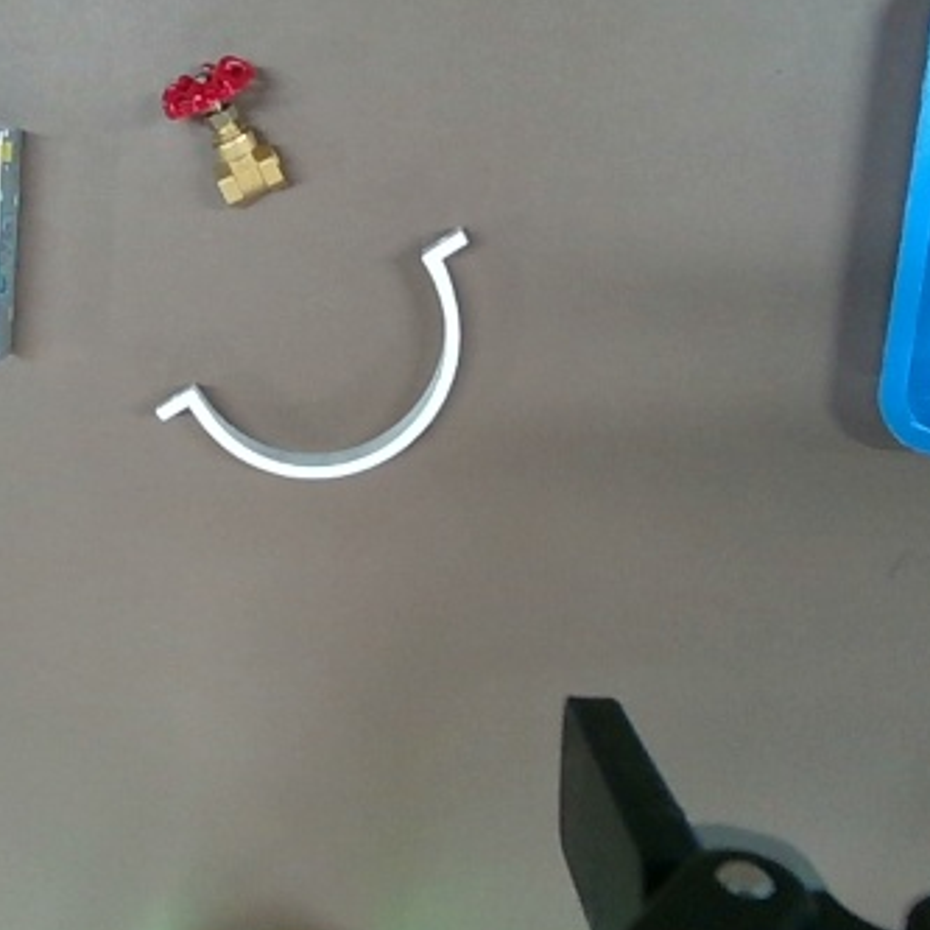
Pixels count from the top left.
1. Relative to my gripper, is the red valve at <194, 96> on the left or the right? Reply in plain English.
The red valve at <194, 96>? left.
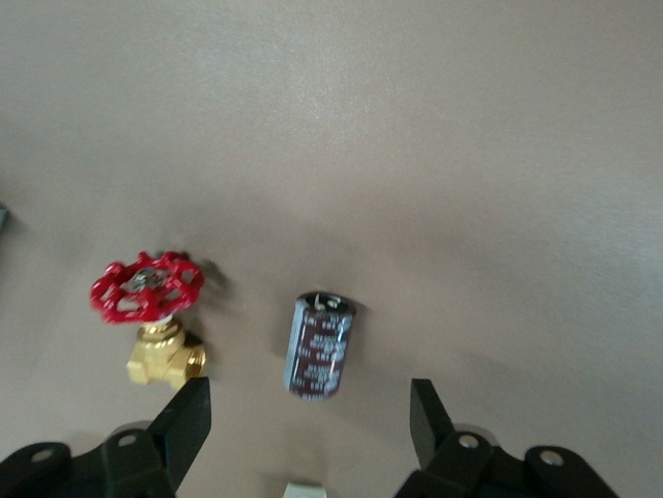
2. Relative to my gripper, is the red valve on the left or the right? Reply in plain English.
The red valve? left.
